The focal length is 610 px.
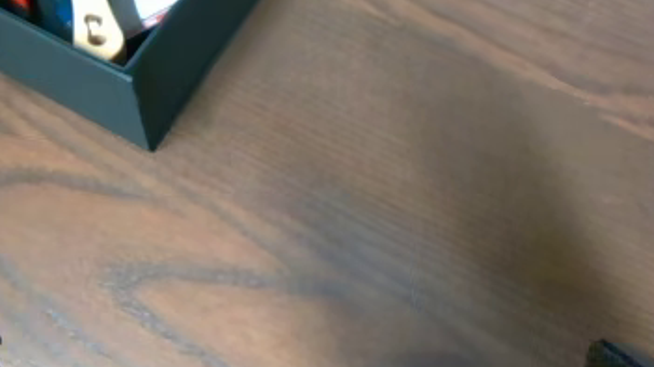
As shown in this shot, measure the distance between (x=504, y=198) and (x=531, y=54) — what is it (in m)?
0.107

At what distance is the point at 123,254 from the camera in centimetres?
30.8

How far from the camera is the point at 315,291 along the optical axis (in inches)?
12.51

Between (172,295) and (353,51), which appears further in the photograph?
(353,51)

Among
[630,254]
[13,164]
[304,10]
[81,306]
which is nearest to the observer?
[81,306]

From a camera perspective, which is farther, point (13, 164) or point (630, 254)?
point (630, 254)

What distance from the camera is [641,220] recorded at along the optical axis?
0.366 metres

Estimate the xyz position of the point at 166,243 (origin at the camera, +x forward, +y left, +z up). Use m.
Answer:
(0.314, 0.084, -0.031)

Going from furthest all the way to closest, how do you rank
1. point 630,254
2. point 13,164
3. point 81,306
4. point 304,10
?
1. point 304,10
2. point 630,254
3. point 13,164
4. point 81,306

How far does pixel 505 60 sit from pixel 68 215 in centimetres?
28.2

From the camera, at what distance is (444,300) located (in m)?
0.327

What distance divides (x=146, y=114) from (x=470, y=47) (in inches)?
8.46

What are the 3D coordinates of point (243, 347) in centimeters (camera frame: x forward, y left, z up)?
(30.1, 4.2, -8.1)

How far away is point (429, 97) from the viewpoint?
1.231 feet

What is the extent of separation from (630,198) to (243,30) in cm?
25.4

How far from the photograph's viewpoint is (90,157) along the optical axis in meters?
0.325

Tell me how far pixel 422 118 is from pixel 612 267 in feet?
0.444

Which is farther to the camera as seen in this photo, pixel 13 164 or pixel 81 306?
pixel 13 164

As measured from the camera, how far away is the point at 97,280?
30.1cm

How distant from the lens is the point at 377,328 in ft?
1.035

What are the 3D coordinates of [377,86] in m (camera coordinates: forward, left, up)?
(0.372, -0.030, 0.059)

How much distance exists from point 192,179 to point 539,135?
211 millimetres

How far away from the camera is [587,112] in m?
0.390
